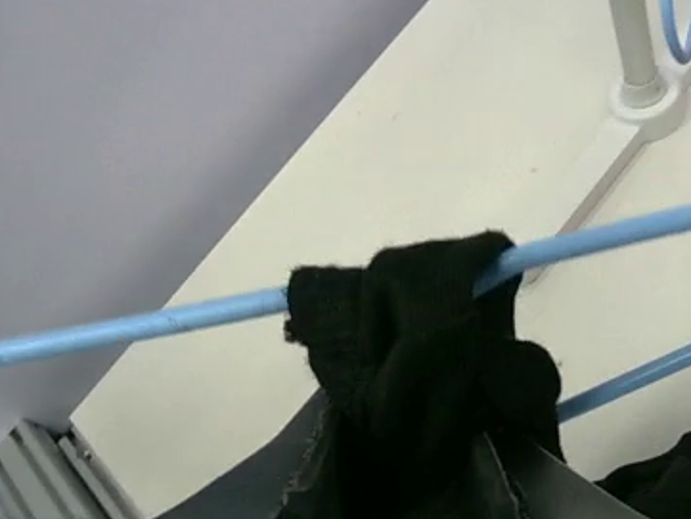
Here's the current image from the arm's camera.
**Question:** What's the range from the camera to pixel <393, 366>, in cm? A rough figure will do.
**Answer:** Roughly 12 cm.

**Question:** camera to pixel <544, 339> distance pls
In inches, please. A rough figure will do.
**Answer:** 21 in, roughly.

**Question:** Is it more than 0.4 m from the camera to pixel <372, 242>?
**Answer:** yep

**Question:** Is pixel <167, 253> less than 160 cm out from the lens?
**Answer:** yep

